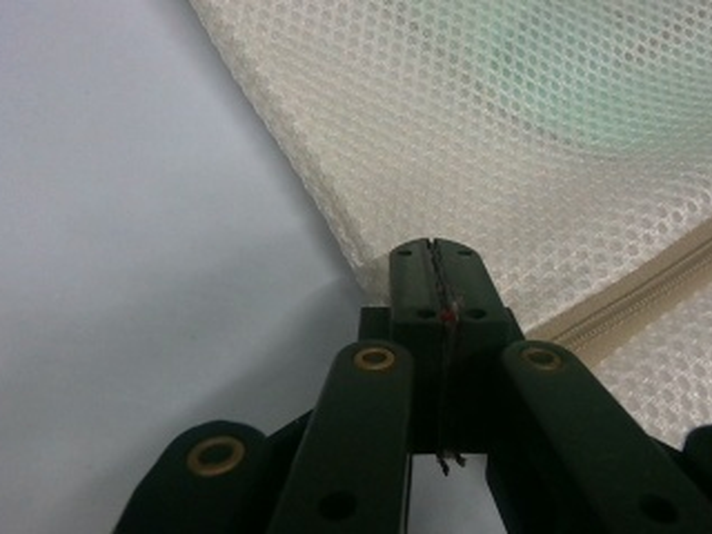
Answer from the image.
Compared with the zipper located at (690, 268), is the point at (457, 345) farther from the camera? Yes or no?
No.
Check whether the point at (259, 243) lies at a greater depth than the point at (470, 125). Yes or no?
No.
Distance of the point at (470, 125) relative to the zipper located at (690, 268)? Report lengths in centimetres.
6.9
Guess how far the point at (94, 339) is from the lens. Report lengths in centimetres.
10.5
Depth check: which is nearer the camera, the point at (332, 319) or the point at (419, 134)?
point at (332, 319)
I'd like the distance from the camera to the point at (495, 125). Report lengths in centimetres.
14.1
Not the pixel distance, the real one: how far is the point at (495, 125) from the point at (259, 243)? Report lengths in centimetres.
7.7
